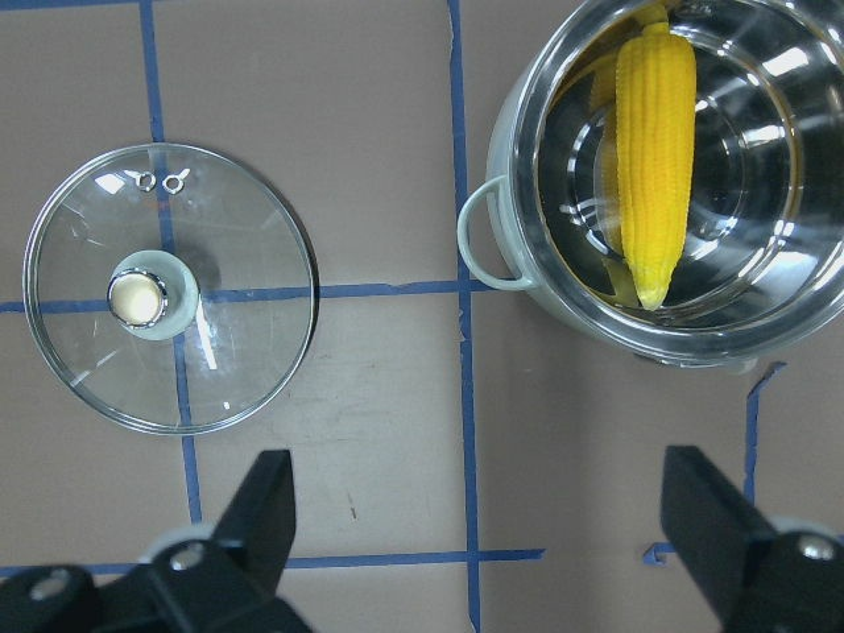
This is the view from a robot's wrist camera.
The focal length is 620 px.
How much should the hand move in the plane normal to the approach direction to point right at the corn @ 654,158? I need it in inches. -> right: 5.0 in, up: 3.4 in
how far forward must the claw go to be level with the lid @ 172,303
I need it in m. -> roughly 0.292 m
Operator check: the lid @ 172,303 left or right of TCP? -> left
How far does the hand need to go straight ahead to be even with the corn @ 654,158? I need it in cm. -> roughly 26.8 cm
